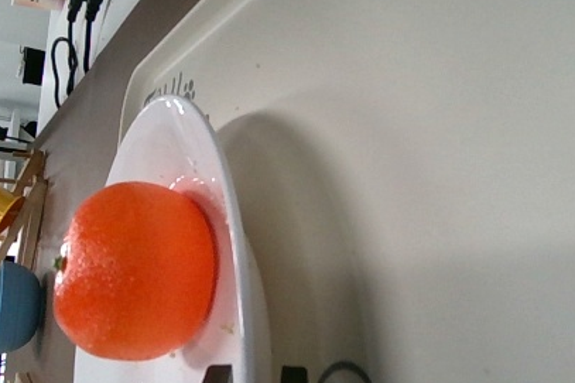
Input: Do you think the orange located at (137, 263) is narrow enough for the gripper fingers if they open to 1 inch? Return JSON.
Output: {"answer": false}
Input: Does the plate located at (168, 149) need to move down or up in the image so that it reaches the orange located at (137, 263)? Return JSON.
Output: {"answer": "down"}
